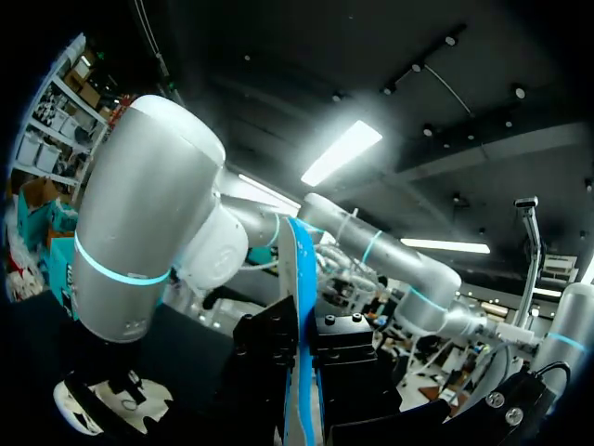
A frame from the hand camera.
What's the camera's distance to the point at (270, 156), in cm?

397.3 cm

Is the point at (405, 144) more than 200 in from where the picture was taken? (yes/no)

no

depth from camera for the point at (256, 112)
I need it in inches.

111.7 in

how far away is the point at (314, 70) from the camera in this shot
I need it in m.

1.693 m

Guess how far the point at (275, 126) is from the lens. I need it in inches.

118.2 in

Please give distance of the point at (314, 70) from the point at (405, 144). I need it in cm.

145.5 cm

